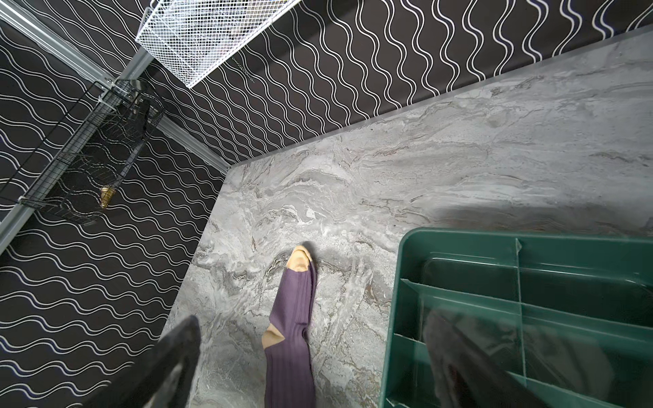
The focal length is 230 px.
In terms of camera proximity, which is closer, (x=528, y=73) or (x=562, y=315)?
(x=562, y=315)

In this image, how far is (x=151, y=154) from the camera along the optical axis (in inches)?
29.40

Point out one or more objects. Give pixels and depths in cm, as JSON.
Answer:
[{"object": "tray wall", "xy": [397, 300], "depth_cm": 27.4}]

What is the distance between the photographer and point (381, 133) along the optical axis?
52.5cm

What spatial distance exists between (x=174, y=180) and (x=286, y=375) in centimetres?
68.3

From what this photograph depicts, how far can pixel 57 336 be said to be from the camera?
53.7 centimetres

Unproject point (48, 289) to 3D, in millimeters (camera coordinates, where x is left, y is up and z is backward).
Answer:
(625, -200, -536)

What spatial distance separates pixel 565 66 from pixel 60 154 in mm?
1052

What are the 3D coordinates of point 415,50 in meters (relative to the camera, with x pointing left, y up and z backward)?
(-0.195, 0.268, -0.443)

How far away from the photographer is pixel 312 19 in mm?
445

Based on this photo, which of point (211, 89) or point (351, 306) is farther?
point (211, 89)

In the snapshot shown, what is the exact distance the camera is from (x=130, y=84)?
23.38 inches

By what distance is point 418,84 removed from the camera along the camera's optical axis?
494 mm

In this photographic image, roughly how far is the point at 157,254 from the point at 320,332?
0.604m

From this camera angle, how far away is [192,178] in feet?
2.779

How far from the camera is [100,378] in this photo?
58.5 centimetres

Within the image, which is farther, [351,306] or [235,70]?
[235,70]

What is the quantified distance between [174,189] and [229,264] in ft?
1.163
